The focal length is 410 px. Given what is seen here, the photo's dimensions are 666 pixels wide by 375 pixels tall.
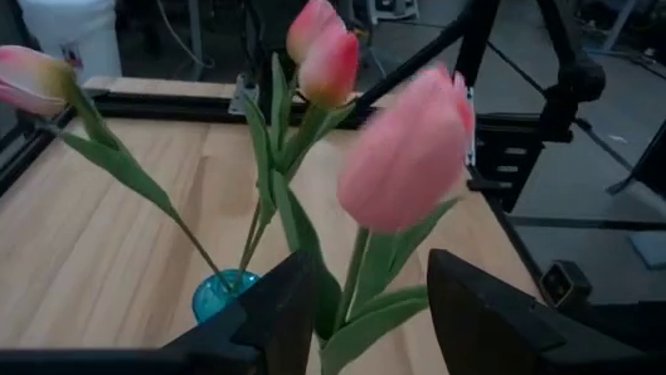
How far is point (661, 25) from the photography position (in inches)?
181.04

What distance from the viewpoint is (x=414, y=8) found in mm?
3342

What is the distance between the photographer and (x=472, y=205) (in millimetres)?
665

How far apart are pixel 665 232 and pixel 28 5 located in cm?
285.6

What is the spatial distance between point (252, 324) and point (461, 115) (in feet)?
0.259

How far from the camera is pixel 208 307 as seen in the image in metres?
0.364

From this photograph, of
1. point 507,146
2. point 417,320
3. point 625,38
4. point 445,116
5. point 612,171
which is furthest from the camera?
point 625,38

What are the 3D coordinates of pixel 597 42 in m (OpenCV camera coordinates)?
(3.210, -1.764, 4.910)

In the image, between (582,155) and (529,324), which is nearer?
(529,324)

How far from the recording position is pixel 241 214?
0.590m

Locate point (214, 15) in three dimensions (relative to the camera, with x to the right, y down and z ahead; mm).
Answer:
(-997, -1448, 3485)

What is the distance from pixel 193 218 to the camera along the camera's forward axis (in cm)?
57.3

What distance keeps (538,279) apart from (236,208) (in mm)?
432

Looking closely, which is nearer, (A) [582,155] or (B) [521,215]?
(B) [521,215]

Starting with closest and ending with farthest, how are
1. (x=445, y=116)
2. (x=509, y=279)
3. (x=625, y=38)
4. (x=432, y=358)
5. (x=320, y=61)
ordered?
1. (x=445, y=116)
2. (x=320, y=61)
3. (x=432, y=358)
4. (x=509, y=279)
5. (x=625, y=38)

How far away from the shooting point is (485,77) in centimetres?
365.8

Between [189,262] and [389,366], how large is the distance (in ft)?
0.889

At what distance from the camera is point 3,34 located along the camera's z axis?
3160mm

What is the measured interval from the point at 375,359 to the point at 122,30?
12.467ft

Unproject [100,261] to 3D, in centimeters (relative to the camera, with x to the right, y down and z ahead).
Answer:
(-28.4, 9.0, 49.5)

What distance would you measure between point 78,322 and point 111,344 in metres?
0.049

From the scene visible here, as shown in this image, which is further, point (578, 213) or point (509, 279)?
point (578, 213)

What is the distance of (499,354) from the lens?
69 millimetres
